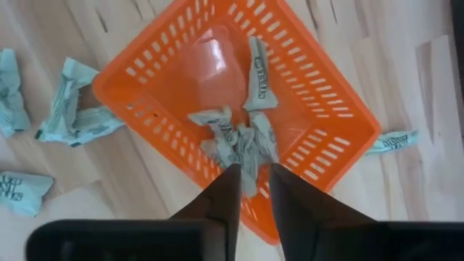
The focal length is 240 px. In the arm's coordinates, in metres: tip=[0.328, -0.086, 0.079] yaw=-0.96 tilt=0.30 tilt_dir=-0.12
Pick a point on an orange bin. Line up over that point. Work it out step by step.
Orange bin: pixel (176, 75)
Where the gripper would land: (227, 142)
Offset right in the picture ~ -0.037 m
Offset up in the picture ~ 0.052 m
Picture right, in the arm's axes = (cos(yaw), sin(yaw)) = (cos(-0.96), sin(-0.96)) = (0.574, -0.819)
Picture up, in the arm's axes = (-sin(yaw), cos(yaw)) = (0.819, 0.574)
Move = offset right * picture right + offset up * picture up = -0.037 * (0.574, -0.819) + 0.052 * (0.819, 0.574) = (0.021, 0.060) m
Goal = tip + move = (0.328, -0.086) + (0.021, 0.060) = (0.349, -0.026) m
Distance to move = sqrt(0.021**2 + 0.060**2) = 0.064 m
Lined up to begin with (within 0.02 m)? 0.064 >= 0.02, so no
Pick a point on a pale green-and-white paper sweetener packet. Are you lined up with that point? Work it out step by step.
Pale green-and-white paper sweetener packet: pixel (25, 187)
Where the gripper would land: (227, 142)
Offset right in the picture ~ -0.144 m
Offset up in the picture ~ -0.028 m
Picture right, in the arm's axes = (cos(yaw), sin(yaw)) = (cos(-0.96), sin(-0.96)) = (0.574, -0.819)
Picture up, in the arm's axes = (-sin(yaw), cos(yaw)) = (0.819, 0.574)
Move = offset right * picture right + offset up * picture up = -0.144 * (0.574, -0.819) + (-0.028) * (0.819, 0.574) = (-0.106, 0.102) m
Goal = tip + move = (0.328, -0.086) + (-0.106, 0.102) = (0.222, 0.016) m
Distance to move = sqrt((-0.106)**2 + 0.102**2) = 0.147 m
Lined up (within 0.02 m)? 0.147 >= 0.02, so no
